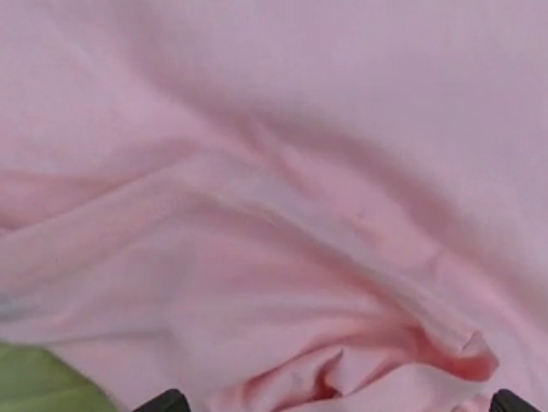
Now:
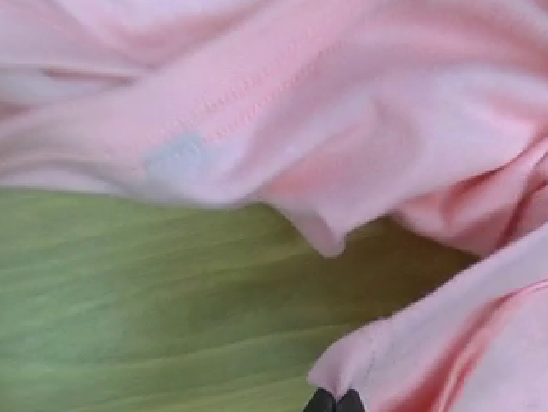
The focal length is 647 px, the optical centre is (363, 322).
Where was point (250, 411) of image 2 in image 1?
out of view
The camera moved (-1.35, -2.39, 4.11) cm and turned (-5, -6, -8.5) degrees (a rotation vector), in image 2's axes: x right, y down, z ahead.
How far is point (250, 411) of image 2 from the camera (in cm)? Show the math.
In image 1: out of view, so can't triangulate
Estimated depth ≈ 22.8 cm
